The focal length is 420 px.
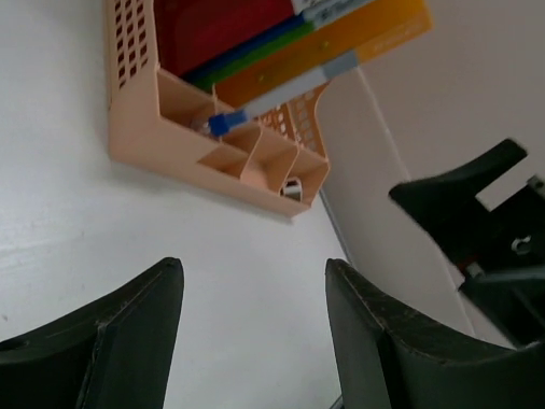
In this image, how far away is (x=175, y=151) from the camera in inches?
18.00

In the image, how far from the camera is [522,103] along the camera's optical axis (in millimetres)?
677

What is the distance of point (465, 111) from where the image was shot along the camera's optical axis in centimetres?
72.1

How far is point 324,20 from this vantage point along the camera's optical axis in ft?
1.413

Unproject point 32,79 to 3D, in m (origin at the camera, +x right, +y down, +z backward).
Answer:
(-0.237, -0.124, -0.416)

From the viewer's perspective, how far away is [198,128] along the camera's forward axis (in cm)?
45.0

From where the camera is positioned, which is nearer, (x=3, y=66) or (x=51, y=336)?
(x=51, y=336)

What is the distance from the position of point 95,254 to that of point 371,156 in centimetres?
56.6

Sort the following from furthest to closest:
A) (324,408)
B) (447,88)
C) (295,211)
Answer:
(447,88) → (295,211) → (324,408)

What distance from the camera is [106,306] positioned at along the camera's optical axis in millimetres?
97

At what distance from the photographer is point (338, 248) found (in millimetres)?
781

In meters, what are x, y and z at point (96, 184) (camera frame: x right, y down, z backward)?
(-0.178, -0.020, -0.426)

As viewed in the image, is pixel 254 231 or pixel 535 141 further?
pixel 535 141

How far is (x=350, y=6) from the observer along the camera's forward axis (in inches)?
16.54

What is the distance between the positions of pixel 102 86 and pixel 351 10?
28.6 centimetres

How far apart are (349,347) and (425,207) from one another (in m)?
0.253

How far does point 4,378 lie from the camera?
4.9 centimetres

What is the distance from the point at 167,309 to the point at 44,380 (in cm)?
7.0

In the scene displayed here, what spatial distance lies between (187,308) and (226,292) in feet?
0.220

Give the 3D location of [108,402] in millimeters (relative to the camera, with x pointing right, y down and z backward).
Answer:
(-32, 38, -80)

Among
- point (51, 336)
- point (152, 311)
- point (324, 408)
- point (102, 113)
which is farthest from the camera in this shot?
point (324, 408)

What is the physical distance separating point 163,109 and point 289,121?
0.715 ft

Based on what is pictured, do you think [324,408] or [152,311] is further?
[324,408]
